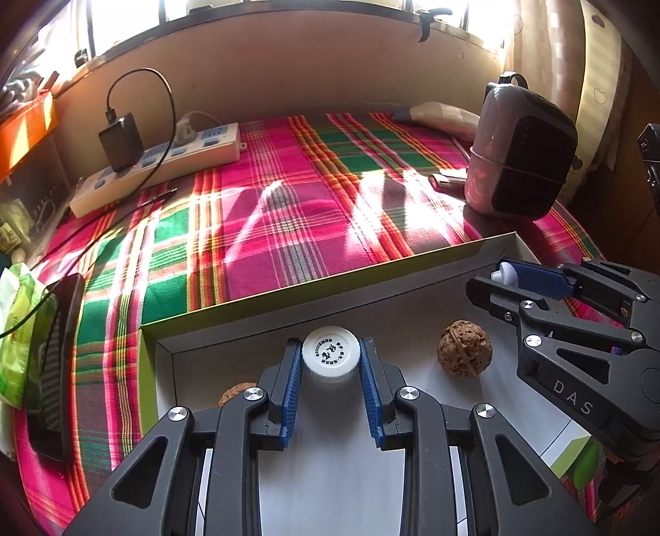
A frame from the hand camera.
<question>How far are the walnut located at (465,349) and the smooth white plastic bottle cap located at (331,351) from each other?</question>
<answer>distance from the walnut located at (465,349) to the smooth white plastic bottle cap located at (331,351) is roughly 6.5 cm</answer>
<question>Quick one: depth of the smooth white cardboard tray located at (372,300)?</question>
<answer>From the lens, the smooth white cardboard tray located at (372,300) is about 14.5 cm away.</answer>
<question>Compute the depth of the walnut located at (465,349) in camera coordinates.</question>
<answer>The walnut located at (465,349) is at a depth of 10.7 cm.</answer>
<question>The checked cloth located at (267,222) and the smooth white plastic bottle cap located at (331,351): which of them is farther from the lens?</question>
<answer>Of the checked cloth located at (267,222) and the smooth white plastic bottle cap located at (331,351), the camera is farther from the checked cloth.</answer>
